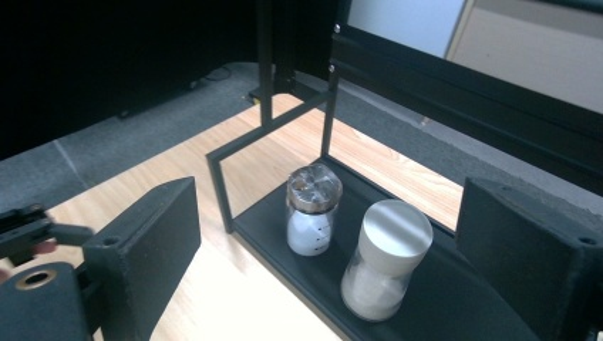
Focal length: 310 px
Q: I need to know: is the surface at x=585, y=34 over 220 cm from the camera?
A: no
Q: How far back from the lens is the surface at x=505, y=125? Use cm. Answer in a sentence.
A: The camera is separated from the surface at x=505, y=125 by 30.8 cm.
Q: Who's closer to the camera, the surface at x=370, y=152 or the surface at x=403, y=209? Answer in a sentence.
A: Of the surface at x=403, y=209 and the surface at x=370, y=152, the one nearer the lens is the surface at x=403, y=209.
Q: From where this photo was taken, how far away is the surface at x=95, y=259? Use cm. Answer in a sentence.
A: The camera is separated from the surface at x=95, y=259 by 6.1 cm.
Q: Of the two, the surface at x=529, y=41 and the surface at x=141, y=107, which one is farther back? Answer in a sentence.
A: Looking at the surface at x=529, y=41 and the surface at x=141, y=107, the one further back is the surface at x=141, y=107.
Q: How far are the surface at x=370, y=152 and the surface at x=529, y=41 from each other? Use cm. Answer in a sentence.
A: Going straight from the surface at x=370, y=152 to the surface at x=529, y=41 covers 121.9 cm.
